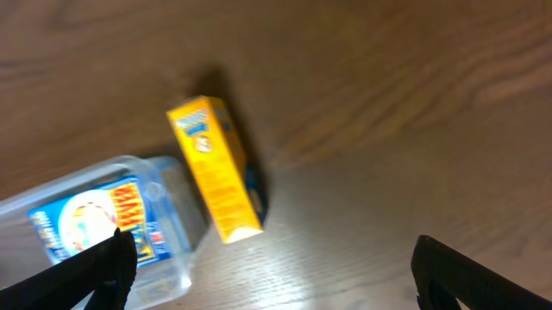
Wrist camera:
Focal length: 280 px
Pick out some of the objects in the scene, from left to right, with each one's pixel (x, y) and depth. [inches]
- clear plastic container: [40, 226], 12.3 in
- blue and yellow box: [67, 226], 12.3 in
- yellow box: [210, 145], 10.5 in

